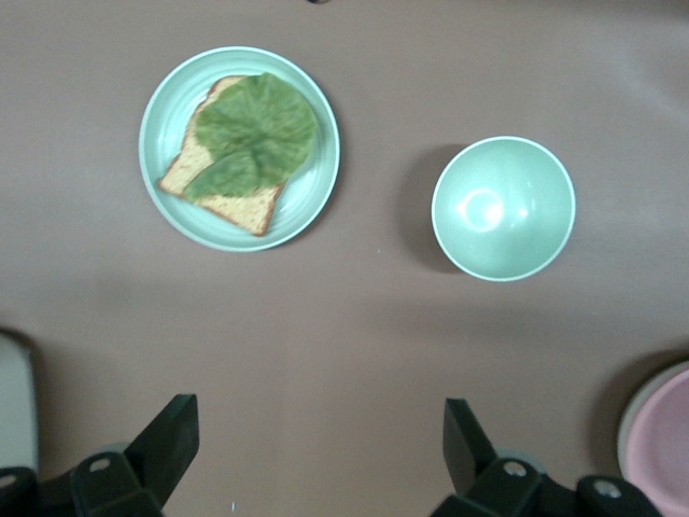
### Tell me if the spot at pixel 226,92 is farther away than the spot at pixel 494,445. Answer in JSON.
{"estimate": false}

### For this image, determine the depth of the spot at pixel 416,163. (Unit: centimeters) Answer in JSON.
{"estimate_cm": 43.8}

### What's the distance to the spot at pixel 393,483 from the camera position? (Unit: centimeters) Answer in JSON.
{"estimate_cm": 47.7}

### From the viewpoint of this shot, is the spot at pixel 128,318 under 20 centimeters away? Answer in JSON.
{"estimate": false}

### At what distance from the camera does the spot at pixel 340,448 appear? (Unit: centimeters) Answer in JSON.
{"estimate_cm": 47.2}

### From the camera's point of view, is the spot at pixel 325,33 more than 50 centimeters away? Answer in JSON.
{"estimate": false}

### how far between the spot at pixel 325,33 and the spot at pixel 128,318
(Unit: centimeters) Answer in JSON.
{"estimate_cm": 36.9}

